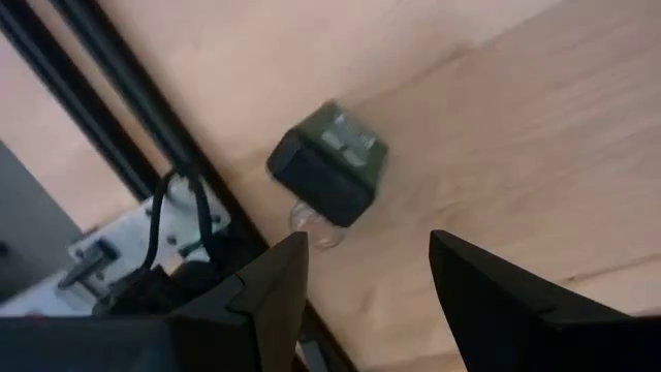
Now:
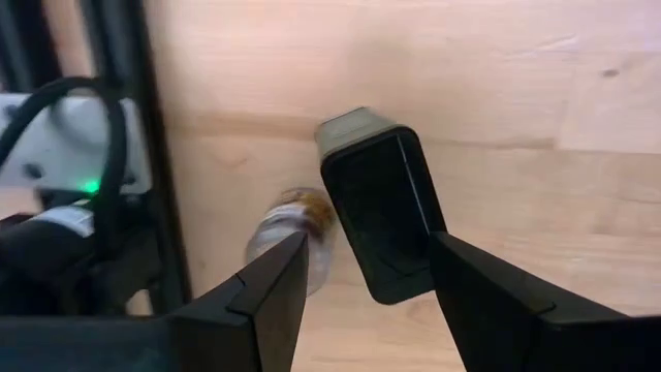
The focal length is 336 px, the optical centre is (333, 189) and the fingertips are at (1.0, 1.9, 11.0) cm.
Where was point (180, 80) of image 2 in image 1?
[217, 147]
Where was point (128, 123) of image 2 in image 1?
[202, 186]
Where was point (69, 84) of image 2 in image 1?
[167, 177]
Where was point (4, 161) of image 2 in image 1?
[157, 241]
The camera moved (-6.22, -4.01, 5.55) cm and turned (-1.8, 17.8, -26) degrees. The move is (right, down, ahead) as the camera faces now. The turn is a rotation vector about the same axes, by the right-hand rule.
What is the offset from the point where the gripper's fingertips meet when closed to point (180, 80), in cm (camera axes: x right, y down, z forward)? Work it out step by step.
In image 1: (217, 147)
Lens distortion: small
Corrected for the turn = (217, 147) rotated by (1.8, -17.8, 26) degrees = (125, 48)
Shift in x = 125 - 180 = -55 px
Pixels from centre = 125 - 333 = -208 px
Depth = (focal length * move right - pixels from centre * move ahead) / shift = (336 * (-6.22) - (-208) * 5.55) / (-55) = (-2089.92 - (-1154.4)) / (-55) = -935.52 / (-55) = 17.0 cm
Right of the camera = (x - centre x) * depth / focal length = (180 - 333) * 17.0 / 336 = -7.7 cm
Down from the camera = (y - centre y) * depth / focal length = (80 - 189) * 17.0 / 336 = -5.5 cm
From the fingertips = (right, down, depth) - fingertips = (-7.7, -5.5, 17.0) - (1.0, 1.9, 11.0) = (-8.7, -7.4, 6.0) cm
Would the fingertips close on that exact spot? no
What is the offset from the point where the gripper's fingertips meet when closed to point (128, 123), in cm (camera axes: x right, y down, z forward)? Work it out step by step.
In image 1: (202, 186)
Lens distortion: small
Corrected for the turn = (202, 186) rotated by (1.8, -17.8, 26) degrees = (85, 79)
Shift in y = 79 - 123 = -44 px
Pixels from centre = 79 - 189 = -110 px
Depth = (focal length * move down - pixels from centre * move ahead) / shift = (336 * (-4.01) - (-110) * 5.55) / (-44) = (-1347.36 - (-610.5)) / (-44) = -736.86 / (-44) = 16.7 cm
Right of the camera = (x - centre x) * depth / focal length = (128 - 333) * 16.7 / 336 = -10.2 cm
Down from the camera = (y - centre y) * depth / focal length = (123 - 189) * 16.7 / 336 = -3.3 cm
From the fingertips = (right, down, depth) - fingertips = (-10.2, -3.3, 16.7) - (1.0, 1.9, 11.0) = (-11.2, -5.2, 5.7) cm
Would the fingertips close on that exact spot? no
